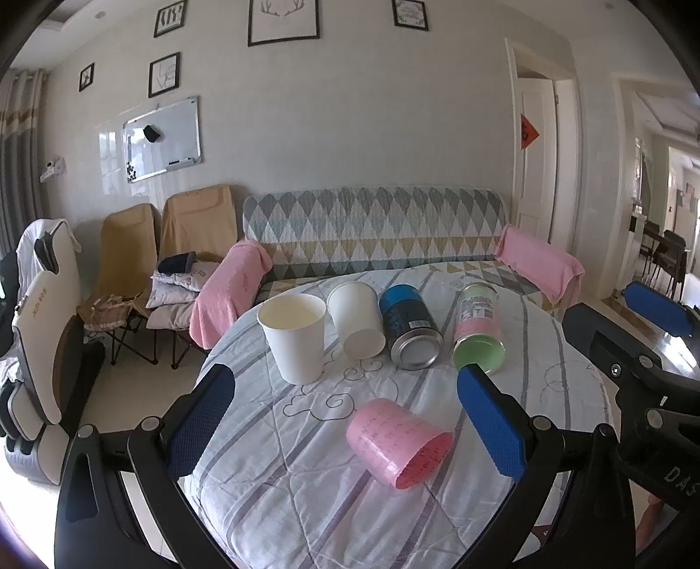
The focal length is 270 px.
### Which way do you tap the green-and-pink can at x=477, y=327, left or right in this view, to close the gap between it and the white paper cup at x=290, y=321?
Left.

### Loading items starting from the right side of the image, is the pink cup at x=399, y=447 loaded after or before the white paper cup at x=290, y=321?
Before.

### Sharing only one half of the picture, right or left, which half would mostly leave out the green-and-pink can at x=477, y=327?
Left.

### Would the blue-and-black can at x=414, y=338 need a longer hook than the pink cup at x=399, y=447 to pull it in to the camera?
Yes.

